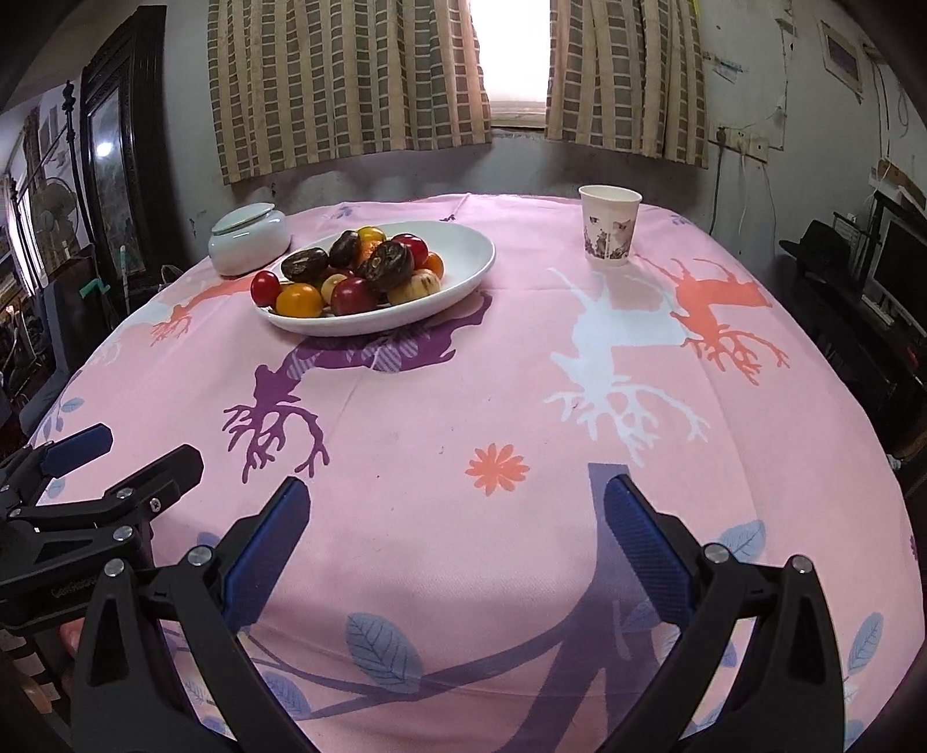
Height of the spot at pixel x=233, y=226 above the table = 0.072m
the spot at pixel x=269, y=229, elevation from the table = 0.045m
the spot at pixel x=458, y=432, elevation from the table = 0.000m
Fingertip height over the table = 0.050m
